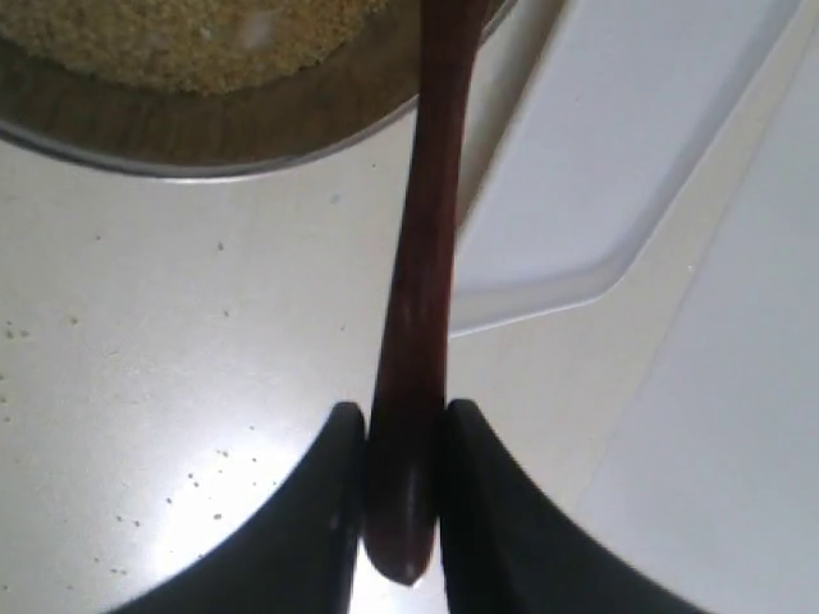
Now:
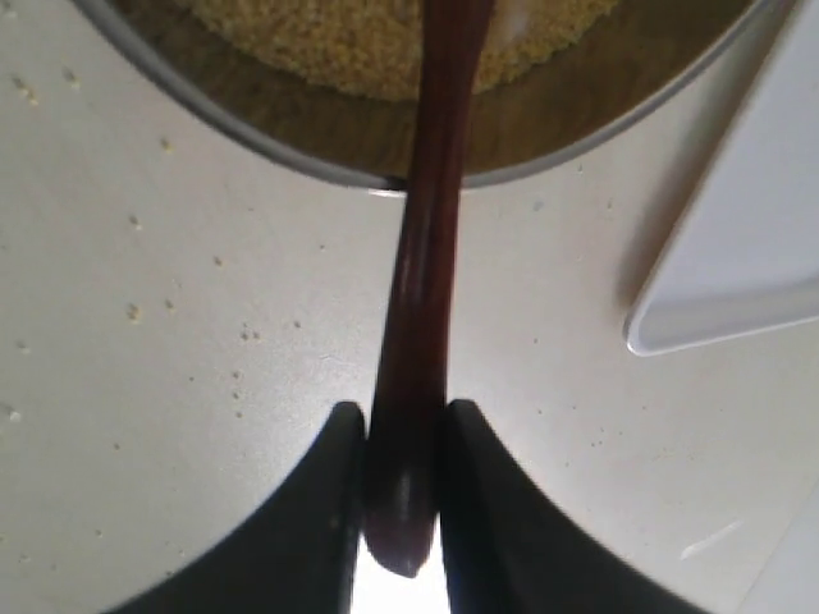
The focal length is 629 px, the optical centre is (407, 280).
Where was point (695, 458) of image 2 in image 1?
[507, 433]
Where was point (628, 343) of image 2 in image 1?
hidden
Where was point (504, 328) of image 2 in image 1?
[311, 318]
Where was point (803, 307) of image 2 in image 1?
[587, 293]
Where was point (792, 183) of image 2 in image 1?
[569, 182]
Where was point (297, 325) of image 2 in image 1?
[74, 321]
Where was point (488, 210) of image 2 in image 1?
[280, 200]
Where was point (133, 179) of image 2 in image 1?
out of view
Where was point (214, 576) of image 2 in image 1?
on the gripper
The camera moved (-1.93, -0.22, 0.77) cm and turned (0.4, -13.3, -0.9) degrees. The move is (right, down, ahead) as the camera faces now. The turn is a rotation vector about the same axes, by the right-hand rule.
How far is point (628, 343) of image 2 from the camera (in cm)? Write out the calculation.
In image 1: hidden, so can't triangulate
Depth by eye ≈ 30.2 cm
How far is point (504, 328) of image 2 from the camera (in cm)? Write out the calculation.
In image 1: (311, 318)
Lens distortion: small
Without the rotation = (311, 318) rotated by (-0.4, 13.3, 0.9) degrees = (457, 322)
Parallax in x = 457 - 504 = -47 px
Pixels from centre = 457 - 407 = 50 px
Depth = (focal length × move right - pixels from centre × move ahead) / parallax = (629 × (-1.93) - 50 × 0.77) / (-47) = (-1213.97 - 38.5) / (-47) = -1252.47 / (-47) = 26.6 cm
